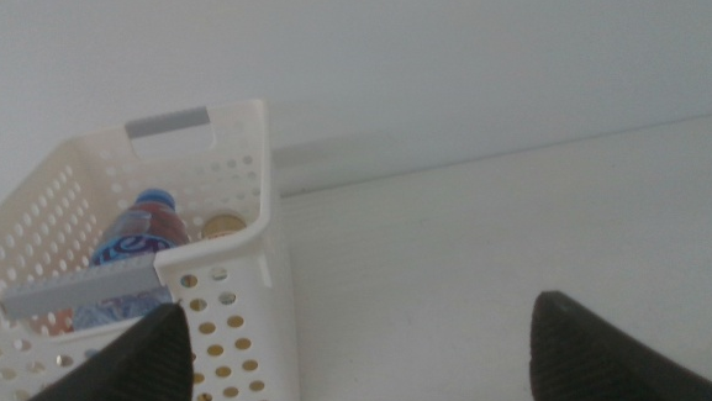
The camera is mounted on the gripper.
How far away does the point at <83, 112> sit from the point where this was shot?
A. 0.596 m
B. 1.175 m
A
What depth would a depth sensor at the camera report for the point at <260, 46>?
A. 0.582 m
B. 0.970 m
A
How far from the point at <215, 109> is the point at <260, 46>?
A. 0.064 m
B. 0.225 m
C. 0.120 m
C
